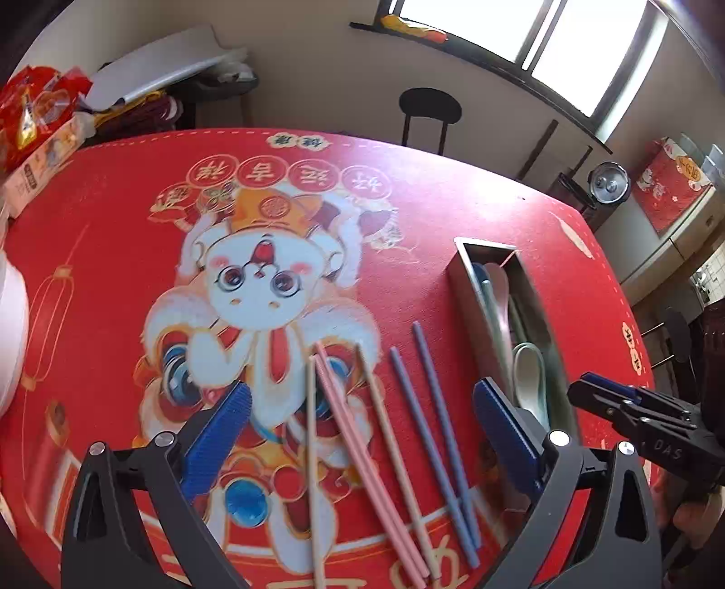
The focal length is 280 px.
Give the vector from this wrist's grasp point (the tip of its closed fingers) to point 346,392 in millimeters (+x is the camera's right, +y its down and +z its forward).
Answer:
(-10, 38, 85)

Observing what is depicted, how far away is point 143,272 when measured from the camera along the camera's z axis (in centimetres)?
22.2

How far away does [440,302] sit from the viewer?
11.15 inches

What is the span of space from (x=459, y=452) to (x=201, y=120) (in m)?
1.11

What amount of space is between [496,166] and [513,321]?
4.262 ft

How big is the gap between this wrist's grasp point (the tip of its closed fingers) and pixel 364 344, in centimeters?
11.0

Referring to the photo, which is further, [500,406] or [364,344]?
[364,344]

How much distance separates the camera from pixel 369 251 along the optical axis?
11.72 inches

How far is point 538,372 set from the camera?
0.778 feet

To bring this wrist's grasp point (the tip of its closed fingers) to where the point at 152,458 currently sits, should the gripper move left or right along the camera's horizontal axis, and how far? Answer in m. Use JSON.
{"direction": "left", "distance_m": 0.057}

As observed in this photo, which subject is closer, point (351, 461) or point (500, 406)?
point (500, 406)

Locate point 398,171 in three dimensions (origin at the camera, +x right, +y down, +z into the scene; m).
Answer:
(0.059, -0.204, 0.400)

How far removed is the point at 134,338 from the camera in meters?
0.19

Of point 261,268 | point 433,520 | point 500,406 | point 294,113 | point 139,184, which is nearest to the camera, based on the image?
point 500,406

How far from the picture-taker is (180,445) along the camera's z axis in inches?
2.43

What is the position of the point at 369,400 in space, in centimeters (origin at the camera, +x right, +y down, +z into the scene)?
(0.8, 8.0, 21.7)

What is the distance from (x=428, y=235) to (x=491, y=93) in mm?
1090

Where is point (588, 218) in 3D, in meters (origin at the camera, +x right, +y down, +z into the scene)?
(1.128, -0.412, 0.988)

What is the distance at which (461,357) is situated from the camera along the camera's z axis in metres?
0.26

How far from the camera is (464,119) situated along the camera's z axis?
39.24 inches

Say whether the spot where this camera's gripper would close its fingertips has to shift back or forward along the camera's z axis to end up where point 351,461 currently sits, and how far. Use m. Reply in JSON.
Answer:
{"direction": "forward", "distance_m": 0.057}

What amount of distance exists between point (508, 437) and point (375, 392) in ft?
0.48

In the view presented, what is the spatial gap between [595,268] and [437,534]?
0.57 meters

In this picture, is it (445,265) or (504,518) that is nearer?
(504,518)

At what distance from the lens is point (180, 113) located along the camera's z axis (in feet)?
1.75

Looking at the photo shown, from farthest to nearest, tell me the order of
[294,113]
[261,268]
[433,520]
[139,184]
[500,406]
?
[294,113] → [139,184] → [261,268] → [433,520] → [500,406]

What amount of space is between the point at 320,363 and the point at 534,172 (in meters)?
1.61
